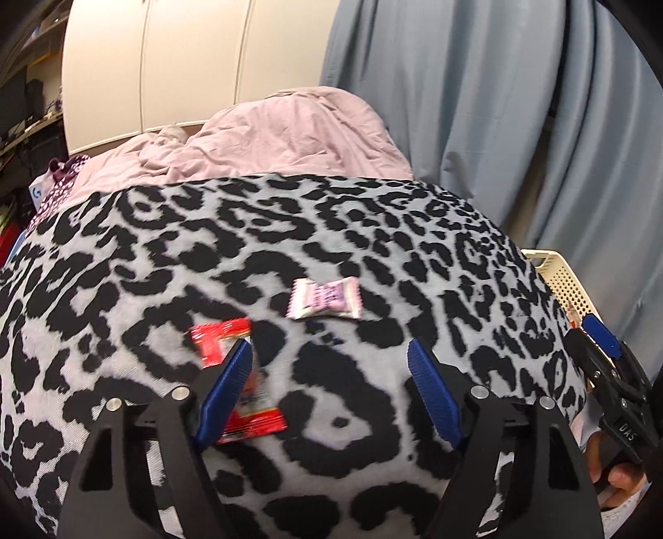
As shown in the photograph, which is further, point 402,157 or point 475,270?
point 402,157

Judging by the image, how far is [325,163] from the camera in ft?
2.025

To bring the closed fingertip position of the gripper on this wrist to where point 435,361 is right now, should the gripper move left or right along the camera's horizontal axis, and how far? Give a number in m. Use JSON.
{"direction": "right", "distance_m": 0.044}

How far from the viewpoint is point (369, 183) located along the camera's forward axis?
0.312 meters

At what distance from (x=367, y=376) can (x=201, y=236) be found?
164 mm

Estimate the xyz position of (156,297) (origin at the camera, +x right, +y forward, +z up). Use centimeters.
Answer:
(-11.7, 14.2, -1.6)

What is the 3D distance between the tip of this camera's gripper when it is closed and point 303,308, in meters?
0.032

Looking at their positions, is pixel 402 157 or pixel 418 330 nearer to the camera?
pixel 418 330

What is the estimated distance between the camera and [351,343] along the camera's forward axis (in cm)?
15.5

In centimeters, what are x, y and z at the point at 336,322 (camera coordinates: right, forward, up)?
(0.4, 16.3, -3.2)

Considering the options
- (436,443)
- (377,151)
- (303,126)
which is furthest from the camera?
(377,151)

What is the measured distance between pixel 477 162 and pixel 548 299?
43.2 centimetres

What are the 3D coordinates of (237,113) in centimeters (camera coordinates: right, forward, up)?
(-30.7, 68.4, 53.0)

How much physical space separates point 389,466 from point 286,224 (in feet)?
0.655

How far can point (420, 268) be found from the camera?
220 mm

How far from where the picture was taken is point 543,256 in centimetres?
38.7

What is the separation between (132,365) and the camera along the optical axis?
0.108m

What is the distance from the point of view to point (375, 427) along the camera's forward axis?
4.75 inches

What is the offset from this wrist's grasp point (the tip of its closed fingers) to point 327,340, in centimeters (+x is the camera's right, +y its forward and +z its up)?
(-0.1, 2.3, -0.6)

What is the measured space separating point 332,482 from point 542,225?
1.899 ft

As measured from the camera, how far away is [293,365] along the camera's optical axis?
13.7 cm

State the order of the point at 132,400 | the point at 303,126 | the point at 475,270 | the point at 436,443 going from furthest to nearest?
the point at 303,126
the point at 475,270
the point at 436,443
the point at 132,400

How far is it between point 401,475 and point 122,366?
0.170 metres

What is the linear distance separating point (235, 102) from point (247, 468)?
48.92 inches

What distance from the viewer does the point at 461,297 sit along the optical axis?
0.204m

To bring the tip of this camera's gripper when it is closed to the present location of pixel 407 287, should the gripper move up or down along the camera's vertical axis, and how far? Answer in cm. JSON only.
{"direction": "up", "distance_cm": 2.3}

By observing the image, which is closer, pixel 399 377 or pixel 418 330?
pixel 399 377
